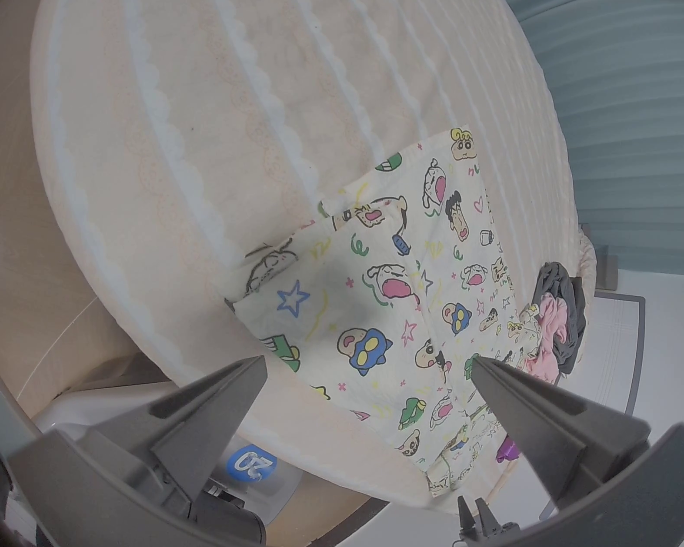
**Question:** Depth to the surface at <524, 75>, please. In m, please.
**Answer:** 0.384

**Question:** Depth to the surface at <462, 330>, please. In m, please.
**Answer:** 0.282

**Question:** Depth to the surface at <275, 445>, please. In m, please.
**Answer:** 0.179

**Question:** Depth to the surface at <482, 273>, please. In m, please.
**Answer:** 0.293

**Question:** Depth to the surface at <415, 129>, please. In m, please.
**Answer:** 0.209

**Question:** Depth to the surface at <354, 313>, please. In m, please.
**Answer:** 0.179

